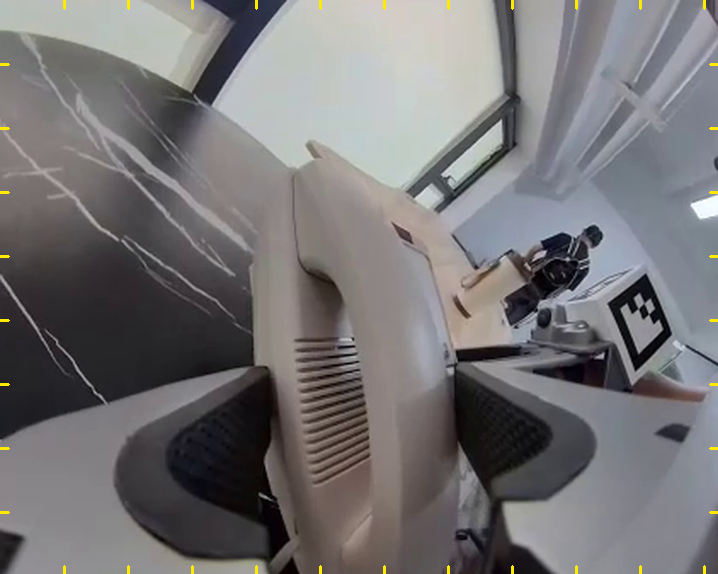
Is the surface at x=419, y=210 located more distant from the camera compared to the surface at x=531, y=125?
No

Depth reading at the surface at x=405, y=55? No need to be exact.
~81 cm

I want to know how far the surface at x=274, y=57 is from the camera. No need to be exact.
~60 cm

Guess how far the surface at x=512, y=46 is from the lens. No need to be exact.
~92 cm

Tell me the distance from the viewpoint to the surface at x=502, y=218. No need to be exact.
~304 cm

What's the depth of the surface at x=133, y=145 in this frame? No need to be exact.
~19 cm

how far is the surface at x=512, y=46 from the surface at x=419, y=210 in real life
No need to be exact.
~116 cm

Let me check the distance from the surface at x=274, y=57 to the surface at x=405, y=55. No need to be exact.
~58 cm

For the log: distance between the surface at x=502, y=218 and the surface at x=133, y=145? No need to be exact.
~364 cm

